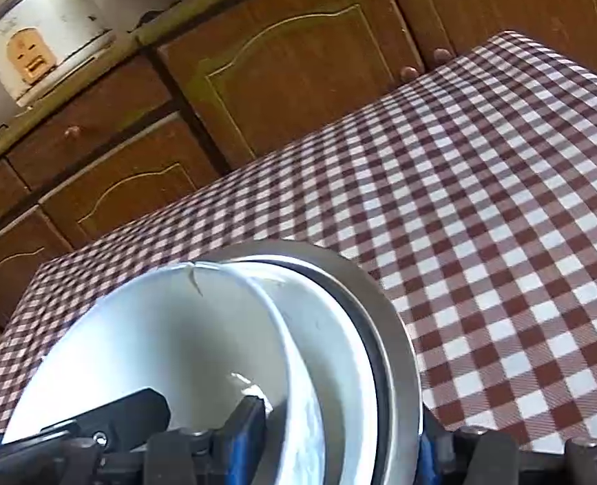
### Report the depth value at the big metal dish near x=396, y=353.
a: 11 cm
b: 22 cm
a

### If I'm looking through this camera, how far away is pixel x=343, y=236?
a: 17 cm
b: 28 cm
c: 47 cm
c

### So how far away from us is pixel x=418, y=338 in this picture?
a: 33 cm
b: 55 cm
c: 91 cm
a

### Distance between the big metal dish near x=396, y=353 and pixel x=501, y=378 please
a: 10 cm
b: 19 cm
c: 36 cm
b

